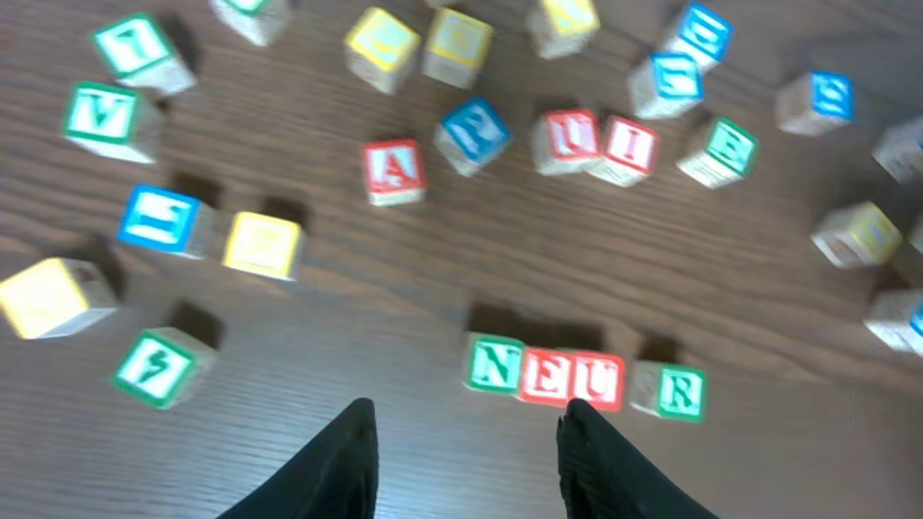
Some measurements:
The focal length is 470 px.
Q: How wide is the yellow-faced cube at (x=264, y=242) where the fingers would close on it? Give it in centimeters. Leave out the unit.
A: 3.5
Q: If I drew a straight line from the yellow-faced cube at (x=264, y=242) to the pale wooden cube at (x=113, y=121), how long would it be? Give it in centimeters. Leave out the unit.
A: 9.8
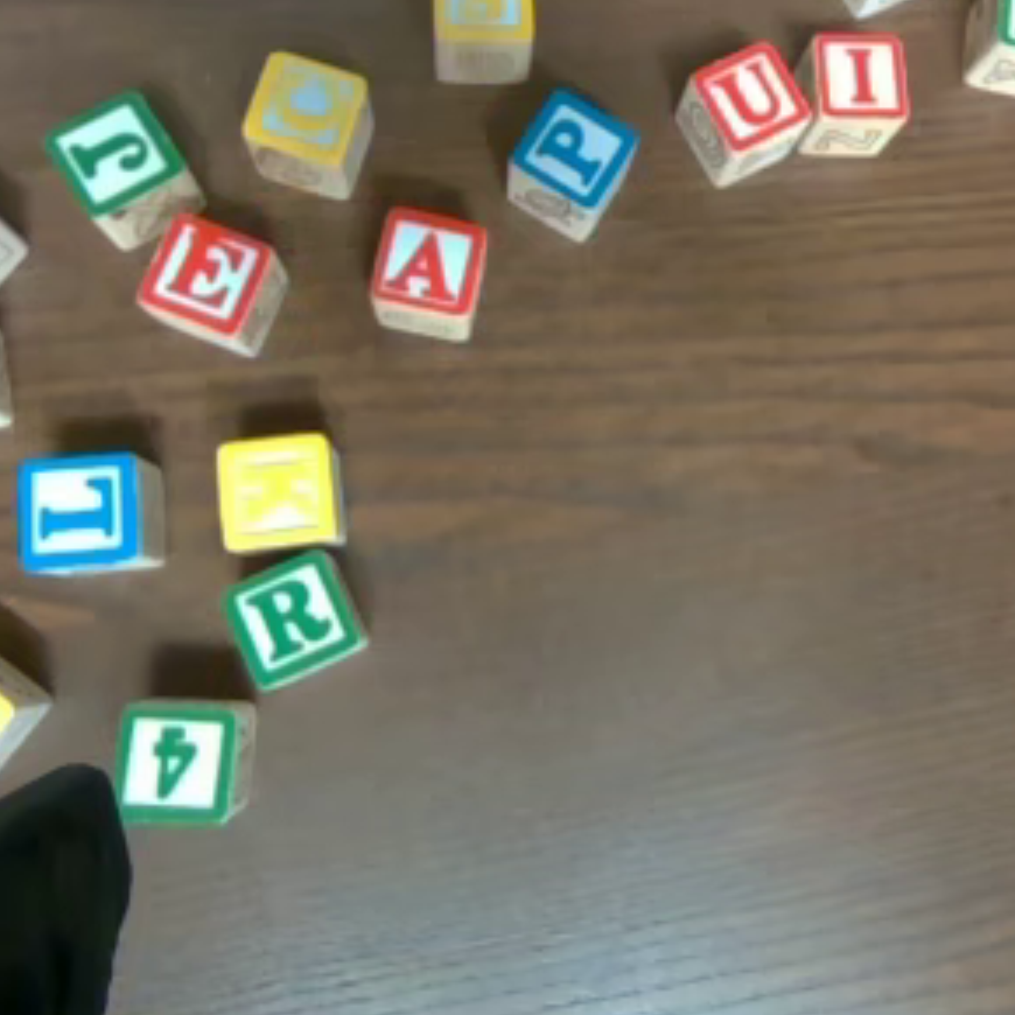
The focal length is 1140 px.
Q: How wide is the yellow cube at (x=278, y=470) where the fingers would close on it? Give it in centimeters. Leave out the unit.
A: 3.1
Q: If I drew a straight line from the yellow cube at (x=278, y=470) to the green-framed cube at (x=113, y=152), how long would it be? Give it in centimeters. Leave out the unit.
A: 10.4
